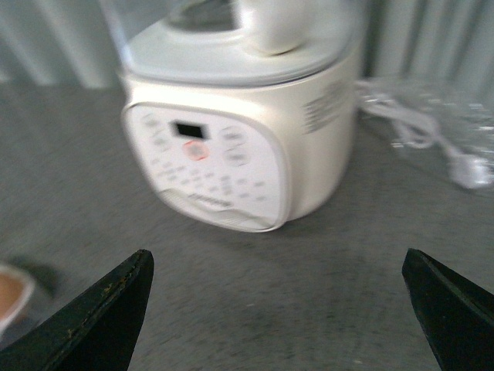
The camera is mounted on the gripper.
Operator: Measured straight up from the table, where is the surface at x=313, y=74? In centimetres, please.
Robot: 16.6 cm.
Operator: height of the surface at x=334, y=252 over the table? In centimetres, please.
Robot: 0.0 cm.
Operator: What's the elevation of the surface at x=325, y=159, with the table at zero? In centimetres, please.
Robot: 9.2 cm.
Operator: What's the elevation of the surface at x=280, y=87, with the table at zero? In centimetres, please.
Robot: 16.5 cm.
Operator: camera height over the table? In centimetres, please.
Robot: 25.8 cm.
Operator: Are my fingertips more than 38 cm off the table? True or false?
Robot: False.
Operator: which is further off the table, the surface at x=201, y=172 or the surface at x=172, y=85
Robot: The surface at x=172, y=85.
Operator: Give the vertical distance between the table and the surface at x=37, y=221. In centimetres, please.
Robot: 0.0 cm.
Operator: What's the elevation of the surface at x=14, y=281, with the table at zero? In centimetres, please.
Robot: 4.5 cm.
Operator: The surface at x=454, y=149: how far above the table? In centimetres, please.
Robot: 1.9 cm.
